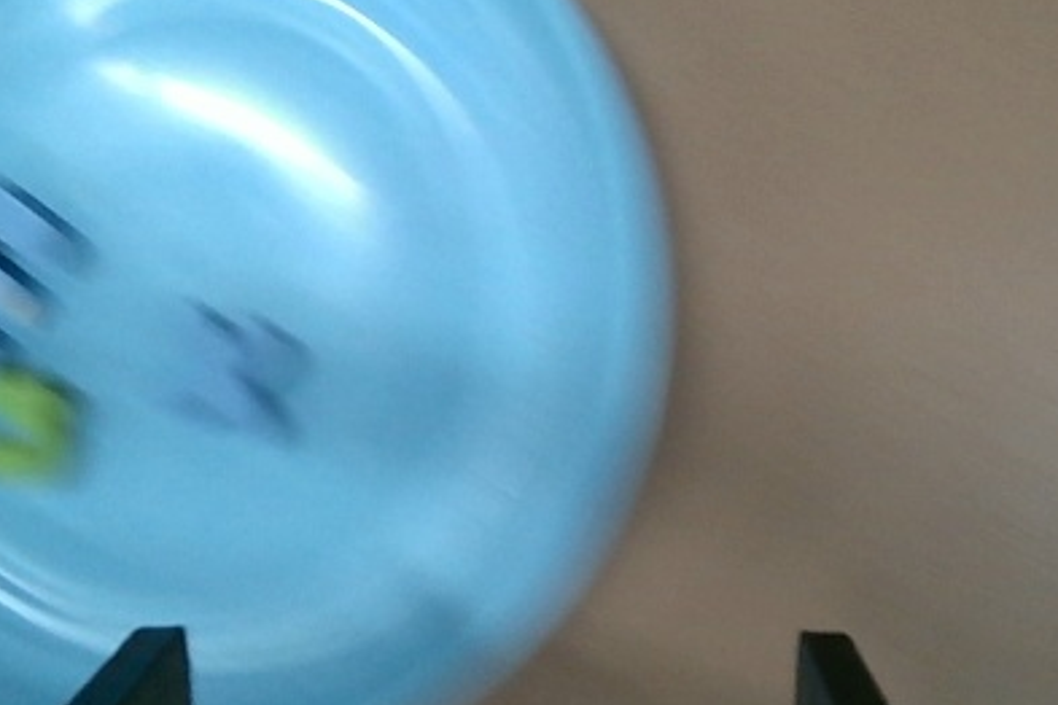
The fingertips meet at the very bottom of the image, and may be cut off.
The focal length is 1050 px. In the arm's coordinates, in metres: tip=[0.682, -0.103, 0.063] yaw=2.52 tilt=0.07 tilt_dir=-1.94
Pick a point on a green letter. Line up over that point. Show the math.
Green letter: pixel (12, 421)
Where the gripper would land: (510, 605)
Error right in the image ≈ -0.106 m
Error up in the image ≈ 0.037 m
Image right, in the arm's axes = (cos(yaw), sin(yaw)) = (cos(2.52), sin(2.52)) = (-0.813, 0.582)
Image up, in the arm's axes = (-sin(yaw), cos(yaw)) = (-0.582, -0.813)
Move = error right × image right + error up × image up = -0.106 × (-0.813, 0.582) + 0.037 × (-0.582, -0.813) = (0.065, -0.092) m
Target = tip + move = (0.682, -0.103) + (0.065, -0.092) = (0.747, -0.195) m
Distance to move = √(0.065² + (-0.092)²) = 0.113 m
Lined up before moving (within 0.02 m)? 0.113 ≥ 0.02, so no
